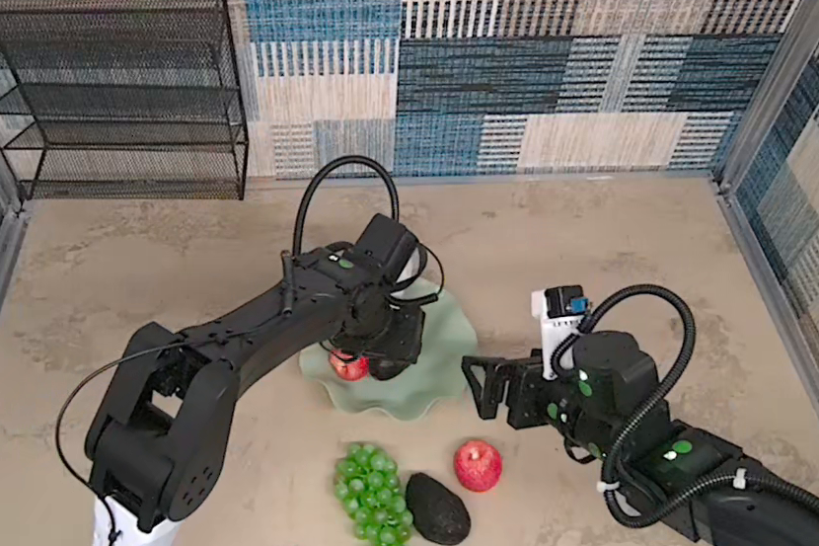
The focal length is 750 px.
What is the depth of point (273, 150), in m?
1.222
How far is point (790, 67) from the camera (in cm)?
108.9
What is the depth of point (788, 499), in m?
0.547
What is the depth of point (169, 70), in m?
1.112
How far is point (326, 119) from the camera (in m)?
1.187
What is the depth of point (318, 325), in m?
0.690
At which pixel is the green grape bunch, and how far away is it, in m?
(371, 492), 0.868 m
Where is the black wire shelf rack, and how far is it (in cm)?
(95, 88), 112.9 cm
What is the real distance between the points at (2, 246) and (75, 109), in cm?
26.4
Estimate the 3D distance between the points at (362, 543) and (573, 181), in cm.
69.9
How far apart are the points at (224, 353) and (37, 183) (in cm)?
68.5
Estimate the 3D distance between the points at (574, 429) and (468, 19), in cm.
60.8
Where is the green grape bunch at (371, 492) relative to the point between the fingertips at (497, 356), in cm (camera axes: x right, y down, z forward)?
-14.3, 15.9, 1.5
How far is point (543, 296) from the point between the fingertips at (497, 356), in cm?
12.1
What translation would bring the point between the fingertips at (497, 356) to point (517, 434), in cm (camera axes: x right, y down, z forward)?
4.5, 11.3, 9.9
